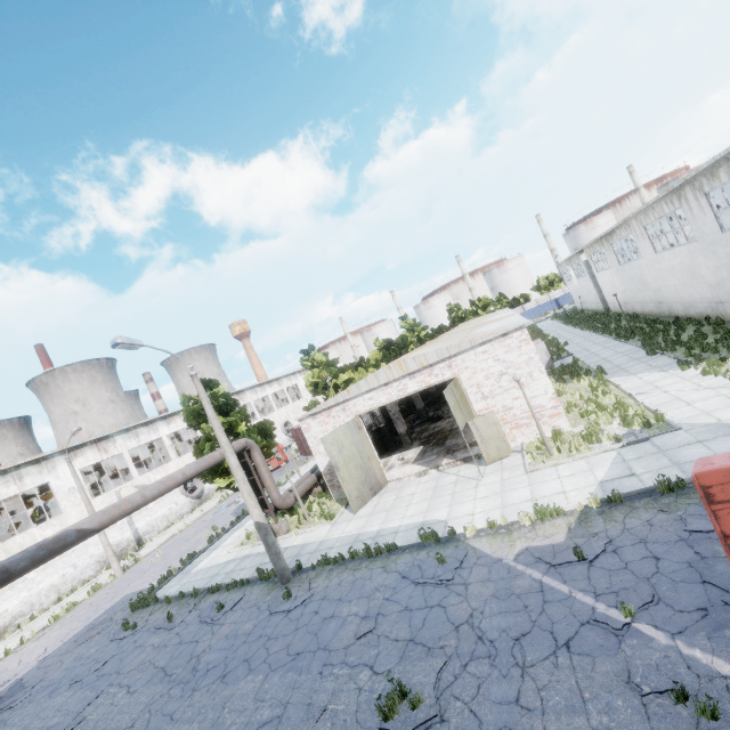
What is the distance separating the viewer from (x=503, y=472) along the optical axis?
48.0 feet

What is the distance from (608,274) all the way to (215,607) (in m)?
41.6

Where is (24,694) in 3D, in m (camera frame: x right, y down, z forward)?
(-13.31, 12.87, 14.27)

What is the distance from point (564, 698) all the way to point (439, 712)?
216cm

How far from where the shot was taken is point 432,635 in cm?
829

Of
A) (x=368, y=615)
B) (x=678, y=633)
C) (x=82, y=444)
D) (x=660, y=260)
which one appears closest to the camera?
(x=678, y=633)

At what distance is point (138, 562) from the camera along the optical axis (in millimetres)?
26078

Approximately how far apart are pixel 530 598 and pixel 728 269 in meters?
20.2

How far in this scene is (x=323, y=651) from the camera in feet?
30.6

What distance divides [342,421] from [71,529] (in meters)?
11.5

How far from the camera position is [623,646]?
620cm

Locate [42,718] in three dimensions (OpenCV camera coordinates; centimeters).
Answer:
(-1065, 1167, 1206)

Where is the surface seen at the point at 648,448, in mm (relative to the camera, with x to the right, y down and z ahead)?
(9143, 2704, 11773)

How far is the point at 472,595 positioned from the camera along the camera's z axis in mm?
8938

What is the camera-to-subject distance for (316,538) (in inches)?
644

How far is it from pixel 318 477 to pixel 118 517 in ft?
39.5

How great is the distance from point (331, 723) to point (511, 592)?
15.2 feet

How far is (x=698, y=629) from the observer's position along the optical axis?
19.7 ft

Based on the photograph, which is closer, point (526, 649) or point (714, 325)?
point (526, 649)

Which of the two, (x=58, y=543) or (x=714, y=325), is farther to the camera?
(x=714, y=325)

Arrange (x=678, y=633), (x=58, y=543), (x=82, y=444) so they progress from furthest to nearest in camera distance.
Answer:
(x=82, y=444) → (x=58, y=543) → (x=678, y=633)

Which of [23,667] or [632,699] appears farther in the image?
[23,667]

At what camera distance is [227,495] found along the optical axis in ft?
116
